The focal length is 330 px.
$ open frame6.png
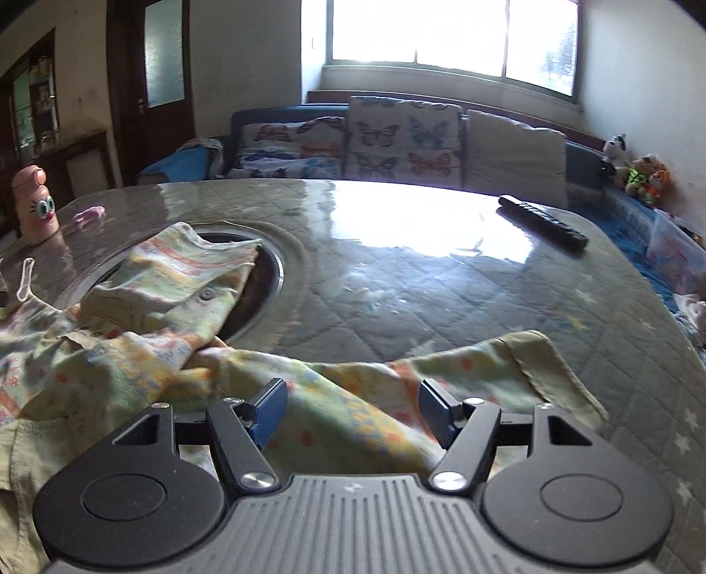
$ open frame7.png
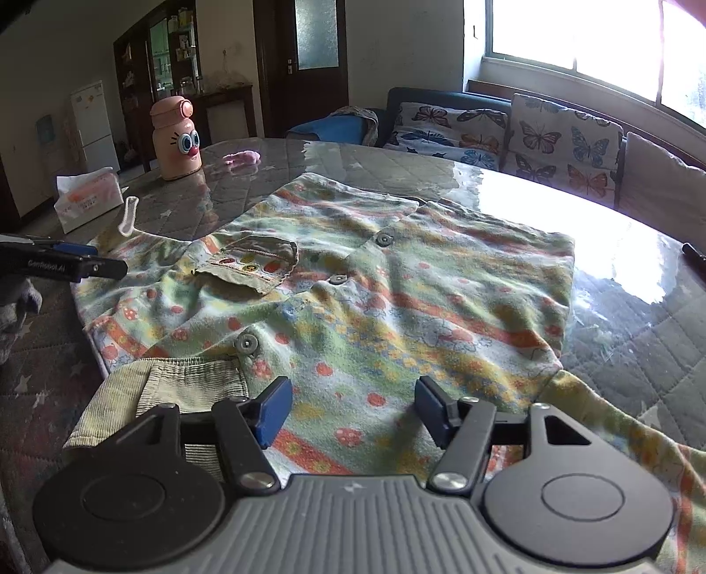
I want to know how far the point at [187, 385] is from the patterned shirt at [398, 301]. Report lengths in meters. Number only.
0.149

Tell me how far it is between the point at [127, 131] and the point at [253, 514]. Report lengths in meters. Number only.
5.063

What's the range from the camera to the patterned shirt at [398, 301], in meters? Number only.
0.229

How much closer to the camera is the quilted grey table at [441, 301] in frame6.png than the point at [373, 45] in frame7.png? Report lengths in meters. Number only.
1.300

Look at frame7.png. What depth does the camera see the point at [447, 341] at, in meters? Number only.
0.194

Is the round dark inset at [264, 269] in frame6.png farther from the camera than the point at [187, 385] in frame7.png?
yes

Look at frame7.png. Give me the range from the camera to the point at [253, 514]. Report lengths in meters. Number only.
0.044

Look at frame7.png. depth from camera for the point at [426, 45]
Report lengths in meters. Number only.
1.440

